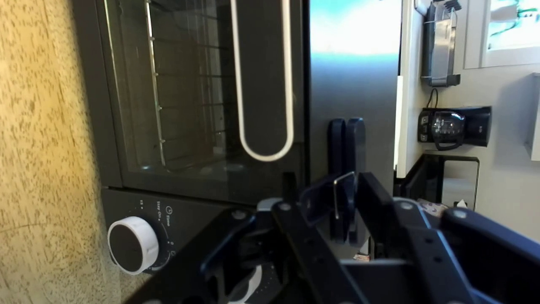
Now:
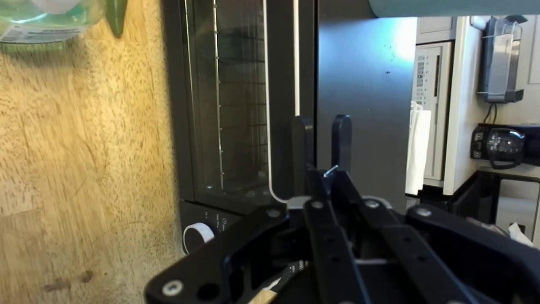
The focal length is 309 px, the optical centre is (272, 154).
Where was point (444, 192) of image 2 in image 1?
[398, 175]
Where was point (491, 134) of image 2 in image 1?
[435, 118]
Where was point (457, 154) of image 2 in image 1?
[407, 138]
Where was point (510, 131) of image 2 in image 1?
[452, 114]
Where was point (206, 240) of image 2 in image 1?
[142, 240]
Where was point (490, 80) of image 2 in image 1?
[432, 64]
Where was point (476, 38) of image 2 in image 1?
[419, 23]
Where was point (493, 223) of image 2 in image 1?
[440, 202]
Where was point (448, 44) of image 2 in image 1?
hidden
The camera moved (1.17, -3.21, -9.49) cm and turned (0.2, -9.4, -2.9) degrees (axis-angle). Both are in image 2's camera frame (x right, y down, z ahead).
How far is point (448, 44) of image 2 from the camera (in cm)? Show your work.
Match in image 1: hidden, so can't triangulate
Depth: about 123.8 cm
